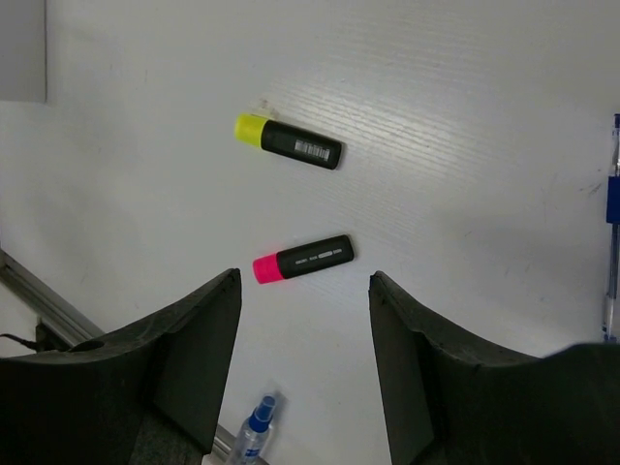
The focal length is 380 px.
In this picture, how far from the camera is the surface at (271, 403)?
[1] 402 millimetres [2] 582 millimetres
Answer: [1] 402 millimetres
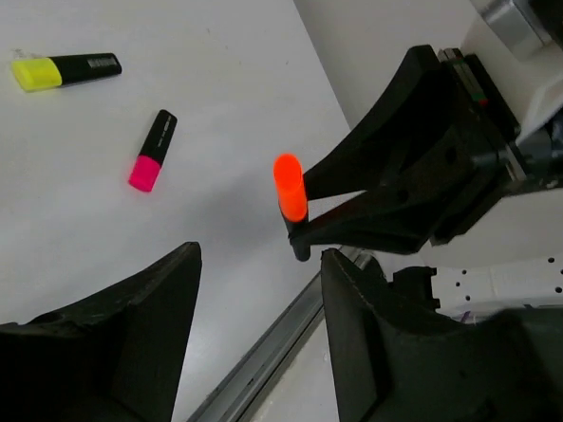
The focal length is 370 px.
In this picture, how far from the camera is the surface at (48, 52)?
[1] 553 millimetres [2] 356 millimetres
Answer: [2] 356 millimetres
